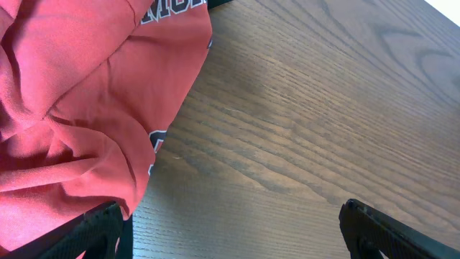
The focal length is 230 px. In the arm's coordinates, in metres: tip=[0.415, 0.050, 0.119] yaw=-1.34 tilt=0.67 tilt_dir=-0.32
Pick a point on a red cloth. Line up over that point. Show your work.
Red cloth: at (79, 108)
Where the gripper would land: (176, 179)
Offset right in the image ≈ -0.071 m
Offset up in the image ≈ 0.051 m
Image right, in the arm's axes = (cos(yaw), sin(yaw)) = (cos(-1.34), sin(-1.34)) = (0.229, -0.973)
Image up, in the arm's axes = (-sin(yaw), cos(yaw)) = (0.973, 0.229)
Move = offset right × image right + offset up × image up = -0.071 × (0.229, -0.973) + 0.051 × (0.973, 0.229) = (0.033, 0.081) m
Goal = tip + move = (0.415, 0.050) + (0.033, 0.081) = (0.448, 0.131) m
Length of the move = √(0.033² + 0.081²) = 0.087 m
Already lined up (within 0.02 m)? 0.087 ≥ 0.02, so no
